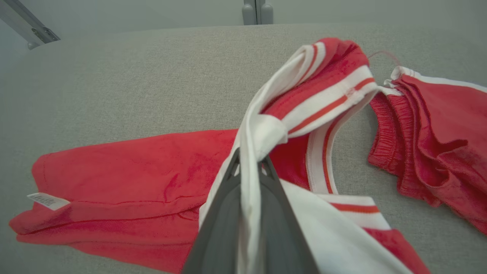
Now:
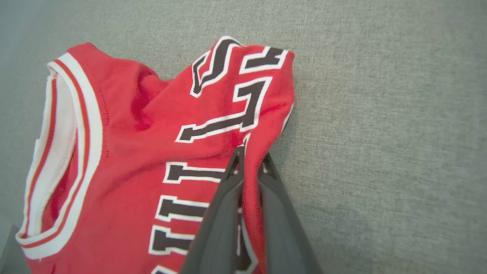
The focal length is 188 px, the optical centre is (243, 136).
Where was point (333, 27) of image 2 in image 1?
[205, 115]
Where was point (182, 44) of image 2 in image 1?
[126, 119]
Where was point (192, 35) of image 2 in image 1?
[132, 113]
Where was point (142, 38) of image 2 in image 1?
[99, 112]
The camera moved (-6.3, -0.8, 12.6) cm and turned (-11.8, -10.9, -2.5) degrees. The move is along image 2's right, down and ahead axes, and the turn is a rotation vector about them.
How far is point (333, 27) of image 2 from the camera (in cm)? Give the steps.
Same point in image 1: (205, 115)
Lens distortion: small
Corrected for the turn = (205, 115) rotated by (11.8, 10.9, 2.5) degrees = (242, 74)
Parallax in x = 242 - 333 = -91 px
Pixels from centre = 242 - 243 = -1 px
Depth = (focal length · move right - pixels from centre · move ahead) / parallax = (188 · (-6.3) - (-1) · 12.6) / (-91) = (-1184.4 - (-12.6)) / (-91) = -1171.8 / (-91) = 12.9 cm
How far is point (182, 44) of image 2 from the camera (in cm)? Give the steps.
Same point in image 1: (126, 119)
Lens distortion: small
Corrected for the turn = (126, 119) rotated by (11.8, 10.9, 2.5) degrees = (169, 78)
Parallax in y = 78 - 44 = 34 px
Pixels from centre = 78 - 136 = -58 px
Depth = (focal length · move down - pixels from centre · move ahead) / parallax = (188 · (-0.8) - (-58) · 12.6) / 34 = (-150.4 - (-730.8)) / 34 = 580.4 / 34 = 17.1 cm
